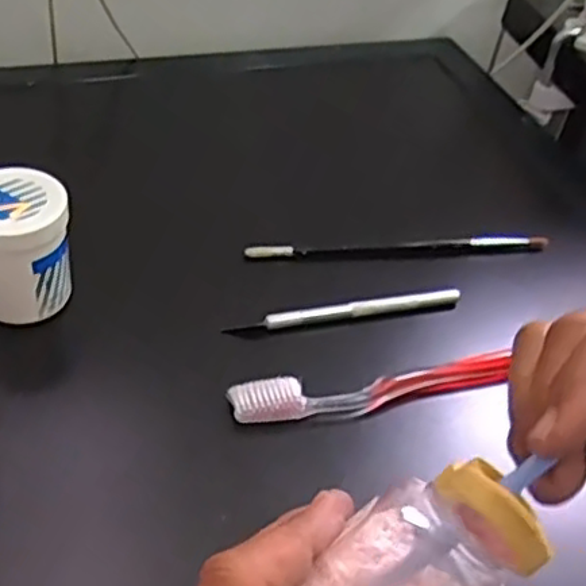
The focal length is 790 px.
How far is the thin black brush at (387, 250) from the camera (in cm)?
49.3
